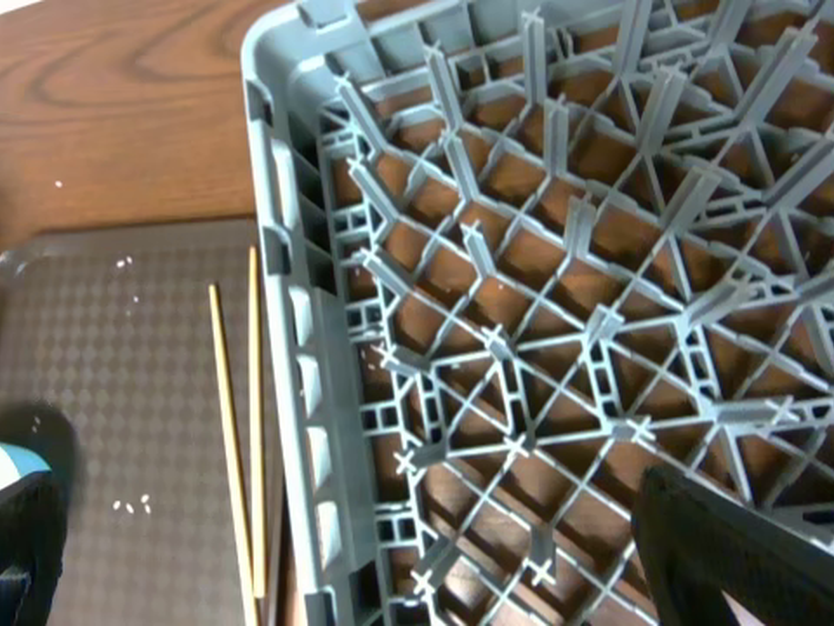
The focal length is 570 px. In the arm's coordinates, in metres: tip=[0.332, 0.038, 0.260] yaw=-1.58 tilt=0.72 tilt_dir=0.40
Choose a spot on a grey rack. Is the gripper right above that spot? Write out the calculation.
Grey rack: at (730, 148)
Going straight down, the gripper lands at: (496, 462)
Gap right in the picture ≈ 0.139 m
Gap up in the picture ≈ 0.174 m
Picture right, in the arm's axes = (cos(yaw), sin(yaw)) = (cos(-1.58), sin(-1.58)) = (-0.009, -1.000)
Picture up, in the arm's axes = (-sin(yaw), cos(yaw)) = (1.000, -0.009)
Move = gap right × picture right + gap up × picture up = 0.139 × (-0.009, -1.000) + 0.174 × (1.000, -0.009) = (0.173, -0.141) m
New position = tip + move = (0.332, 0.038) + (0.173, -0.141) = (0.505, -0.103) m
Distance to move = √(0.173² + (-0.141)²) = 0.223 m
Lined up (within 0.02 m)? 0.223 ≥ 0.02, so no
